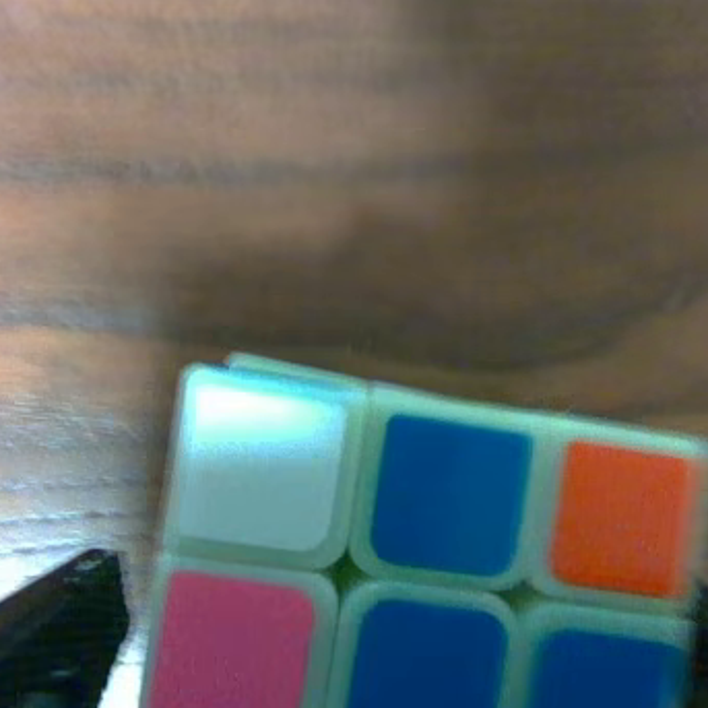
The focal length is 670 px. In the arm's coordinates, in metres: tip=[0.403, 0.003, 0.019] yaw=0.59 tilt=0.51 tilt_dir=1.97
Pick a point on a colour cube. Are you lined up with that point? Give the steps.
Colour cube: at (430, 556)
Going straight down, the gripper lands at: (370, 610)
Gap right in the picture ~ 0.003 m
Gap up in the picture ~ 0.014 m
Picture right, in the arm's axes = (cos(yaw), sin(yaw)) = (cos(0.59), sin(0.59)) = (0.831, 0.556)
Picture up, in the arm's axes = (-sin(yaw), cos(yaw)) = (-0.556, 0.831)
Move = gap right * picture right + gap up * picture up = 0.003 * (0.831, 0.556) + 0.014 * (-0.556, 0.831) = (-0.005, 0.013) m
New position = tip + move = (0.403, 0.003) + (-0.005, 0.013) = (0.398, 0.016) m
Length of the move = sqrt((-0.005)**2 + 0.013**2) = 0.014 m
Lined up (within 0.02 m)? 0.014 < 0.02, so yes
